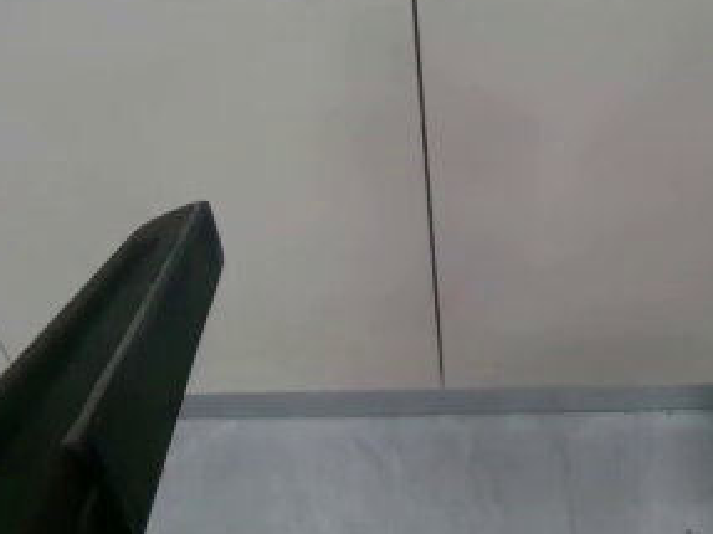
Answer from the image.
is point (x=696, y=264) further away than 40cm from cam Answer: yes
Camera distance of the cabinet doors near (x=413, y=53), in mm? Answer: 511mm
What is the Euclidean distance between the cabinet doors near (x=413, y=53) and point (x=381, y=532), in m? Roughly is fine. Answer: 0.47m
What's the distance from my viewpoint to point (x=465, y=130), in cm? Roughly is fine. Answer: 55cm
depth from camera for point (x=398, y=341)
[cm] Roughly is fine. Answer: 71cm
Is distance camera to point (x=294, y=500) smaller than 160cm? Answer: yes
